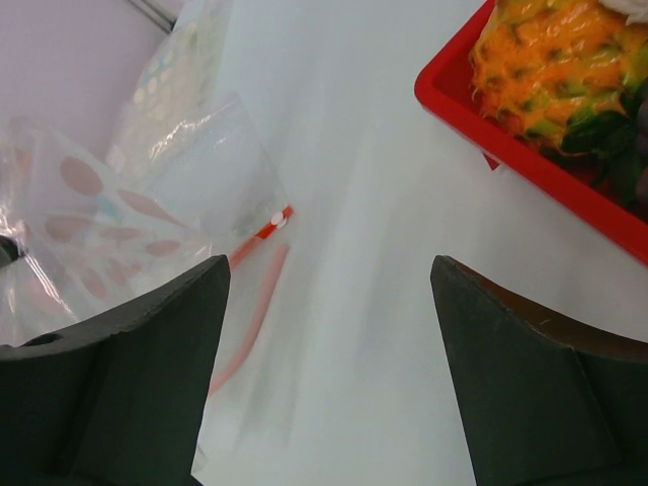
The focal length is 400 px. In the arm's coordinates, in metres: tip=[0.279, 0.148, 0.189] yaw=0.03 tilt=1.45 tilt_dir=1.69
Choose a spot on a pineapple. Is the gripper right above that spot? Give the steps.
Pineapple: at (561, 65)
Where the gripper would land: (466, 373)
Error right in the image ≈ 0.105 m
Error up in the image ≈ 0.105 m
Image right, in the arm's axes = (cos(yaw), sin(yaw)) = (cos(0.03), sin(0.03)) = (1.000, 0.030)
Image up, in the arm's axes = (-sin(yaw), cos(yaw)) = (-0.030, 1.000)
Move = error right · image right + error up · image up = 0.105 · (1.000, 0.030) + 0.105 · (-0.030, 1.000) = (0.102, 0.108) m
Goal = tip + move = (0.279, 0.148) + (0.102, 0.108) = (0.381, 0.256) m
Distance to move = √(0.102² + 0.108²) = 0.149 m
Lined up (within 0.02 m)? 0.149 ≥ 0.02, so no
